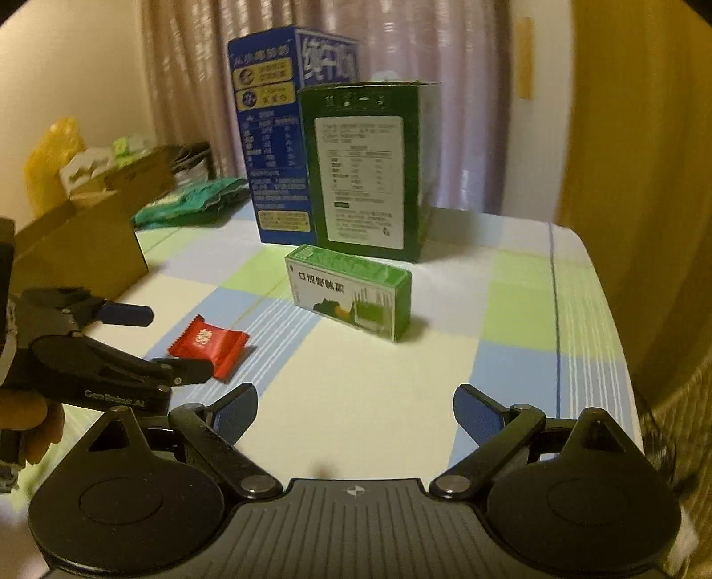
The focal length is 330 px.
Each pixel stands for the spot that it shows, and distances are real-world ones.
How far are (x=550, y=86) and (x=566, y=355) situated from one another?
473 millimetres

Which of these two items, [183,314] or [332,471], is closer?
[332,471]

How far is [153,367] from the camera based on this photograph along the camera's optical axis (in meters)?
0.16

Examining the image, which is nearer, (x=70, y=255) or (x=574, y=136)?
(x=70, y=255)

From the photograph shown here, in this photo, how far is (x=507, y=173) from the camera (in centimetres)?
103.3

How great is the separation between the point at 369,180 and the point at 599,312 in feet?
0.89

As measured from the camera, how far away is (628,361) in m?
0.49

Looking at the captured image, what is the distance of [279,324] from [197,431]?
225mm

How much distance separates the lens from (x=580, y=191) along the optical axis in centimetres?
37.6

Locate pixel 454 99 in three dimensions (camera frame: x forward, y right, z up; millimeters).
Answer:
(957, 345, 727)

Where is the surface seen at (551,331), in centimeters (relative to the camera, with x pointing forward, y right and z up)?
(26.1, 17.5, -2.0)

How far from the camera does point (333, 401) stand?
0.746ft

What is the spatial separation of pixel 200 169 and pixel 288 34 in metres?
1.27

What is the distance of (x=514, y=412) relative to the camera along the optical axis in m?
0.09

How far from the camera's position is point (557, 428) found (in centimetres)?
7.6

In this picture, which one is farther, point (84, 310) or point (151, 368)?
point (84, 310)

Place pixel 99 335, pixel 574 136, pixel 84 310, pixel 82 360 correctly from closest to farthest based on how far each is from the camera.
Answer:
pixel 82 360 → pixel 84 310 → pixel 99 335 → pixel 574 136

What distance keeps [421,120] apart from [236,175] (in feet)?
4.55

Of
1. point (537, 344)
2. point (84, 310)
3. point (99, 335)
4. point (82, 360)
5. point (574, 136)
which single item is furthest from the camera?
point (574, 136)

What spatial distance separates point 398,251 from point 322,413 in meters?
0.20

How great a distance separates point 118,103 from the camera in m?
1.21

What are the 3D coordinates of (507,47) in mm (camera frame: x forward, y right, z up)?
(776, 511, 876)

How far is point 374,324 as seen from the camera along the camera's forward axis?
0.875 feet
